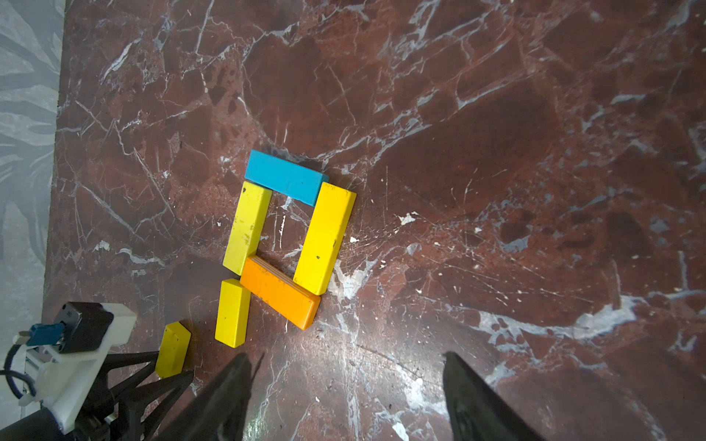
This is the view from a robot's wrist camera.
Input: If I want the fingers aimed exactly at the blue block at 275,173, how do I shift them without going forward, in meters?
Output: 0.069 to the left and 0.019 up
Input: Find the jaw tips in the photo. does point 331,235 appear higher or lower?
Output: higher
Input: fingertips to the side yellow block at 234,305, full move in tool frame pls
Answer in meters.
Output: 0.118 to the left, 0.102 down and 0.134 forward
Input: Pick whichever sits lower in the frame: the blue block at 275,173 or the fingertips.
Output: the fingertips
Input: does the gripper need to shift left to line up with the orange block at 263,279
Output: yes
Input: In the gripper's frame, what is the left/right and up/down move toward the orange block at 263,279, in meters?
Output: 0.082 to the left and 0.070 down
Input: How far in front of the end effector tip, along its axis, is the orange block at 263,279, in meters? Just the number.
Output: 0.133
